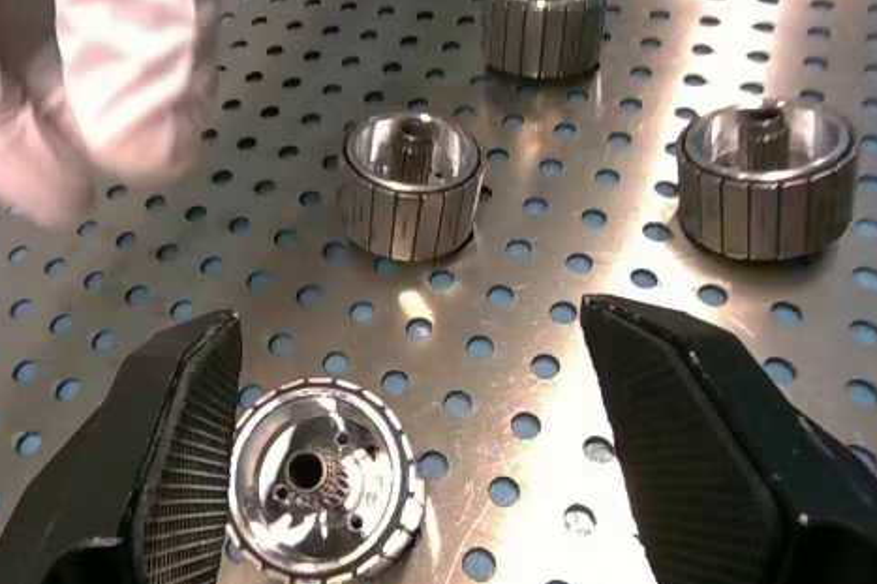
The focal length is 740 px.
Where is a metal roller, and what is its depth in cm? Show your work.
Position in the image: (769, 166)
Endpoints: (768, 100), (768, 260)
Span in the image = 260 - 100 = 160 px
Actual span ~ 4.2 cm
Depth = focal length * actual span / span in the image = 740 * 4.2 / 160 = 19.4 cm
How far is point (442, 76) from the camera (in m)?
0.27
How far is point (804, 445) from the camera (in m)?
0.07
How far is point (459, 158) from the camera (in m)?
0.20
